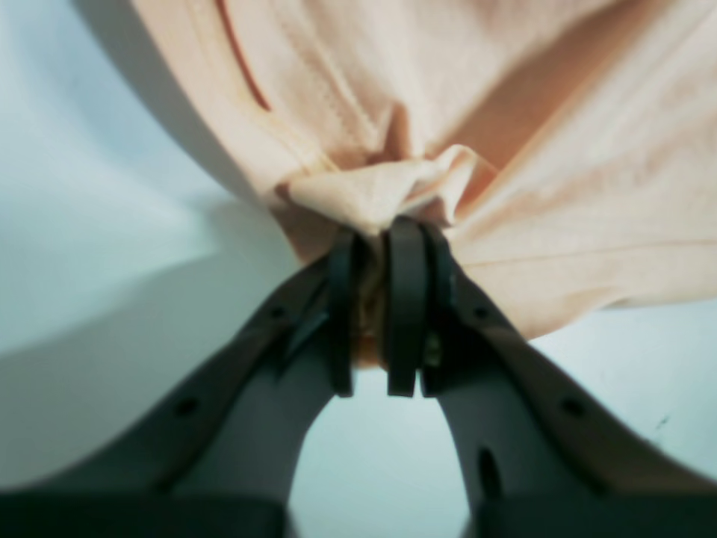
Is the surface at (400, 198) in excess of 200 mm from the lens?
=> no
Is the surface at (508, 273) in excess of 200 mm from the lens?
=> no
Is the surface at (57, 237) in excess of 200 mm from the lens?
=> no
